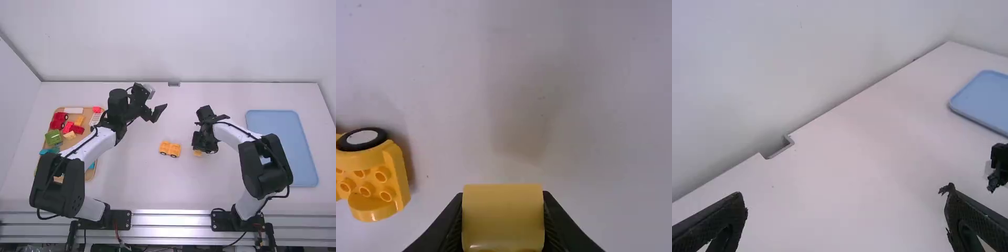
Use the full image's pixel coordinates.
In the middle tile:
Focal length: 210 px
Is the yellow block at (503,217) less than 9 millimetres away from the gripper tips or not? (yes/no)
no

